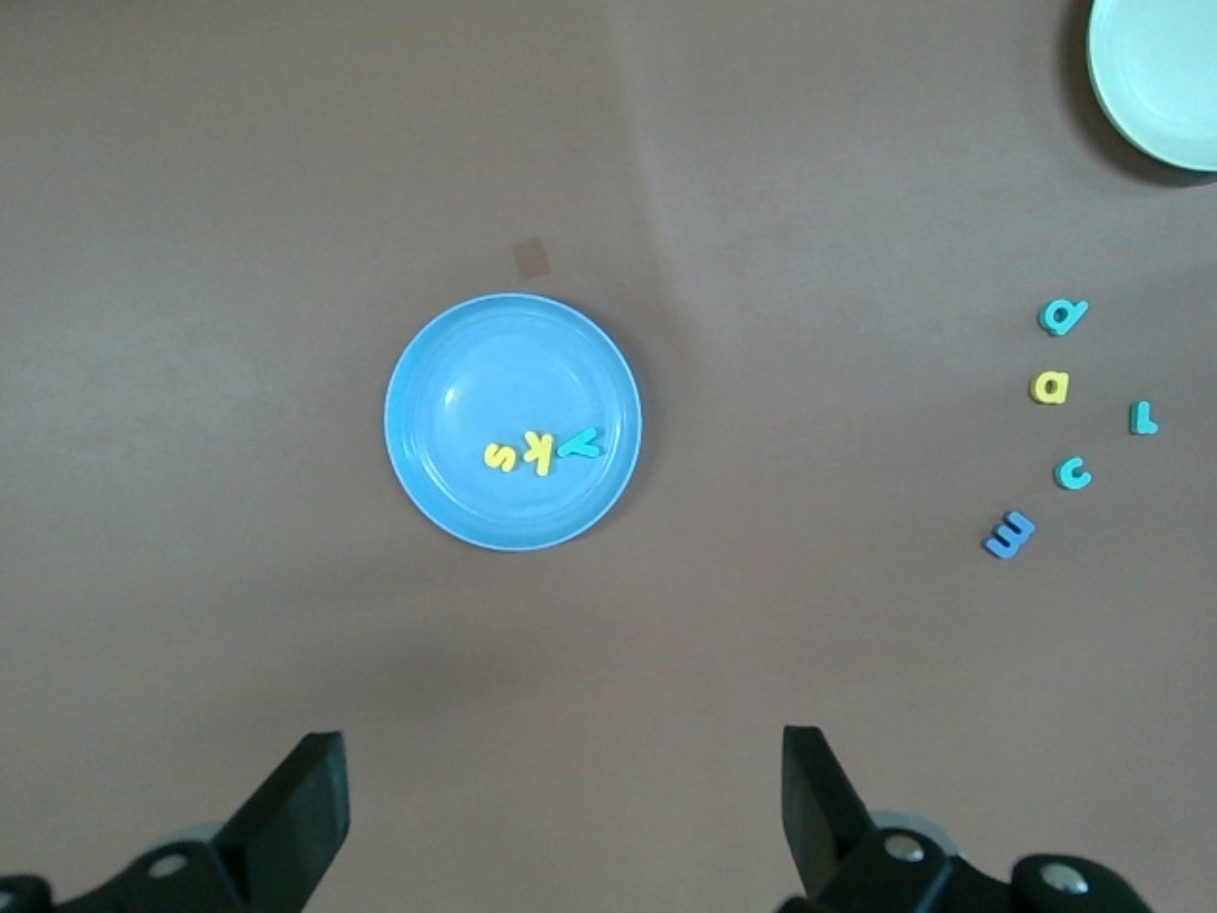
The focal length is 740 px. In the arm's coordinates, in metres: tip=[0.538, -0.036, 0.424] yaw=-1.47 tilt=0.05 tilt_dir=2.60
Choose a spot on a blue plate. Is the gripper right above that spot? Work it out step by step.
Blue plate: pixel (508, 369)
Where the gripper would land: (616, 477)
Gap right in the picture ≈ -0.084 m
Gap up in the picture ≈ 0.084 m
Picture right, in the arm's axes = (cos(yaw), sin(yaw)) = (cos(-1.47), sin(-1.47)) = (0.101, -0.995)
Picture up, in the arm's axes = (-sin(yaw), cos(yaw)) = (0.995, 0.101)
Move = gap right × picture right + gap up × picture up = -0.084 × (0.101, -0.995) + 0.084 × (0.995, 0.101) = (0.075, 0.092) m
Goal = tip + move = (0.538, -0.036) + (0.075, 0.092) = (0.613, 0.056) m
Length of the move = √(0.075² + 0.092²) = 0.119 m
Lined up (within 0.02 m)? 0.119 ≥ 0.02, so no
